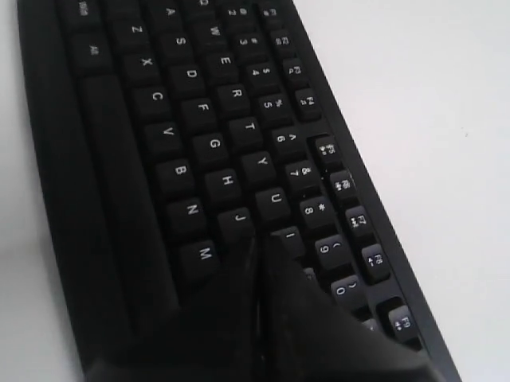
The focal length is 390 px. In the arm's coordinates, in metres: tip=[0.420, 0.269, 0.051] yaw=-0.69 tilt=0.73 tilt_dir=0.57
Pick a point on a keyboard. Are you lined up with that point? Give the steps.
Keyboard: pixel (190, 131)
Spot straight below the gripper: (226, 290)
Error right in the image: about -0.020 m
Error up in the image: about 0.071 m
Image right, in the arm's axes = (cos(yaw), sin(yaw)) = (cos(-0.69), sin(-0.69)) = (0.771, -0.637)
Image up, in the arm's axes = (-sin(yaw), cos(yaw)) = (0.637, 0.771)
Move = error right * image right + error up * image up = -0.020 * (0.771, -0.637) + 0.071 * (0.637, 0.771) = (0.030, 0.067) m
Target = tip + move = (0.420, 0.269) + (0.030, 0.067) = (0.450, 0.336) m
Distance to move = sqrt(0.030^2 + 0.067^2) = 0.073 m
Lined up (within 0.02 m)? 0.073 >= 0.02, so no
